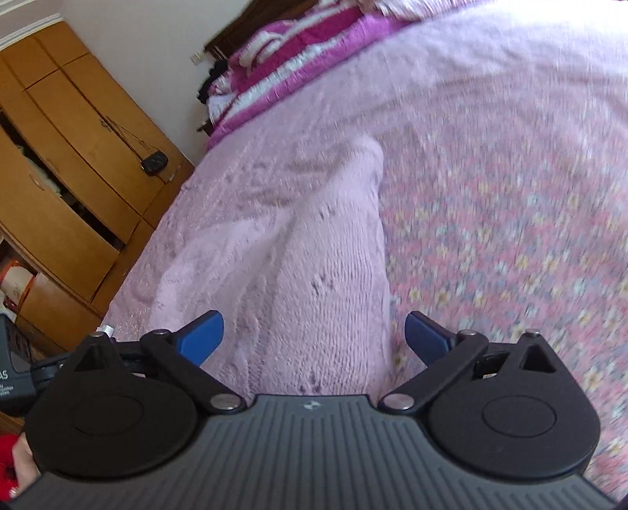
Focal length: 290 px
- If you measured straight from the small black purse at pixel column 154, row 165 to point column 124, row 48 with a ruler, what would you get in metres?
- 1.11 m.
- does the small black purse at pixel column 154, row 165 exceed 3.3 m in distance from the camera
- No.
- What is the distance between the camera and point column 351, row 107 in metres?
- 0.47 m.
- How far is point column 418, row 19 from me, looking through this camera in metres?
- 0.75 m.
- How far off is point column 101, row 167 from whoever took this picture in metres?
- 1.67 m.
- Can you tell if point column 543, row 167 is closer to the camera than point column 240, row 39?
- Yes.
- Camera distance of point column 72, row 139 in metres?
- 1.46 m.
